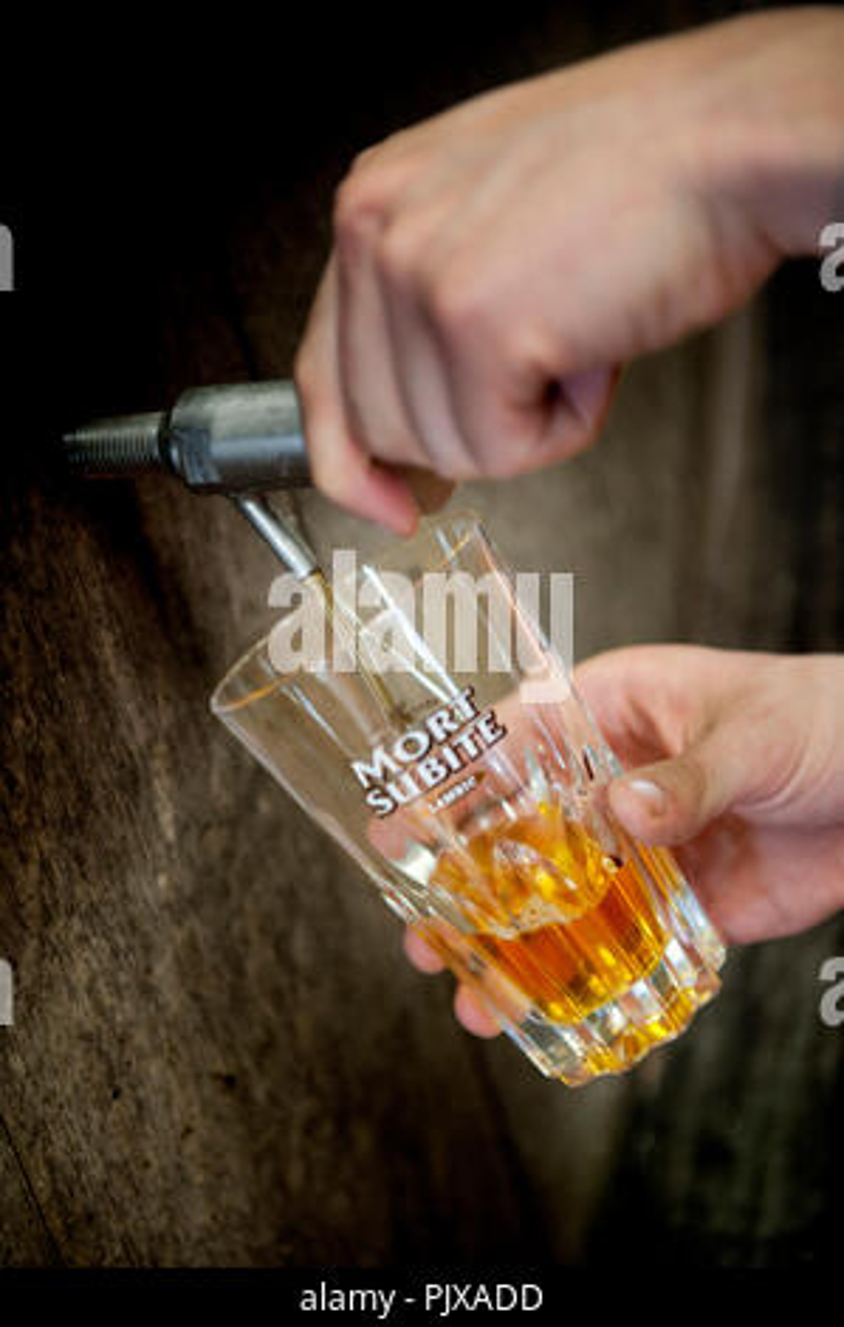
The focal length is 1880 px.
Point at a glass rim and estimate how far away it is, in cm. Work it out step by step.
Position in the image: (342, 580)
Edge pixels: (210, 704), (472, 509)
Apparent span = sqrt((472 - 210)^2 + (704 - 509)^2) = 327 px
Physical span ≈ 7.5 cm
Depth = focal length * physical span / apparent span = 1880 * 7.5 / 327 = 43.1 cm
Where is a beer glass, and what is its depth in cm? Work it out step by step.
Position in the image: (478, 794)
Edge pixels: (320, 574), (653, 1043)
Apparent span = sqrt((653 - 320)^2 + (1043 - 574)^2) = 575 px
Physical span ≈ 13.6 cm
Depth = focal length * physical span / apparent span = 1880 * 13.6 / 575 = 44.5 cm
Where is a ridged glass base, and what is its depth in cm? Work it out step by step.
Position in the image: (630, 1012)
Edge pixels: (543, 1071), (721, 947)
Apparent span = sqrt((721 - 543)^2 + (1071 - 947)^2) = 217 px
Physical span ≈ 5.5 cm
Depth = focal length * physical span / apparent span = 1880 * 5.5 / 217 = 47.6 cm
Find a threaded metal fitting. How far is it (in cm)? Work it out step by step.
Position in the image: (119, 447)
Edge pixels: (66, 453), (165, 439)
Apparent span = sqrt((165 - 66)^2 + (453 - 439)^2) = 100 px
Physical span ≈ 2.2 cm
Depth = focal length * physical span / apparent span = 1880 * 2.2 / 100 = 41.4 cm
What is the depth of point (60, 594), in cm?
44.9
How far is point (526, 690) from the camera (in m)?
0.446
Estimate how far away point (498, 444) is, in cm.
36.9
